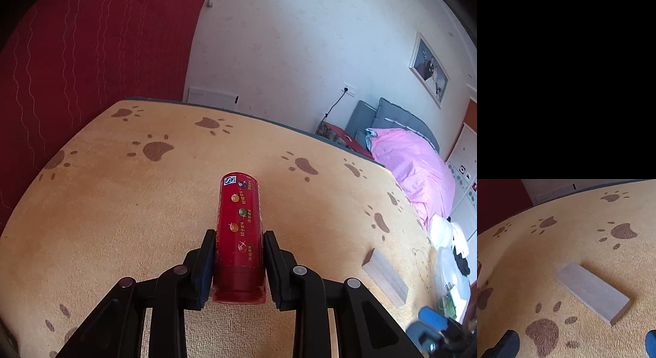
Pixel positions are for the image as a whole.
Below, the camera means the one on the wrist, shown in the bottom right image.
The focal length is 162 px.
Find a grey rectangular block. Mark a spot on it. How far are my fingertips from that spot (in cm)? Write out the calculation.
Where the fingertips would meet: pixel (584, 330), depth ≈ 12.9 cm
Grey rectangular block: pixel (592, 292), depth ≈ 16.2 cm
Forward = object depth − fingertip depth = 16.2 − 12.9 = 3.3 cm
Right of the fingertips ≈ 0.8 cm
Down from the fingertips ≈ -2.9 cm
Straight-line distance = √(forward² + right² + down²) = √(3.3² + 0.8² + (-2.9)²) = 4.5 cm
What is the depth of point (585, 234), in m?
0.250
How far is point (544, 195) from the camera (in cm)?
140.8
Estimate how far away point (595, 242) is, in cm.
23.3
